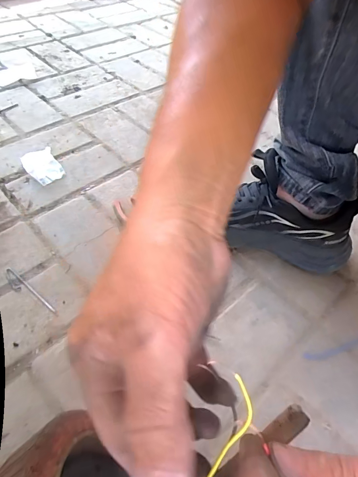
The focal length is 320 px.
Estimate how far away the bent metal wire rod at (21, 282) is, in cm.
40.5
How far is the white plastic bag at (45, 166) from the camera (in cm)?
54.7
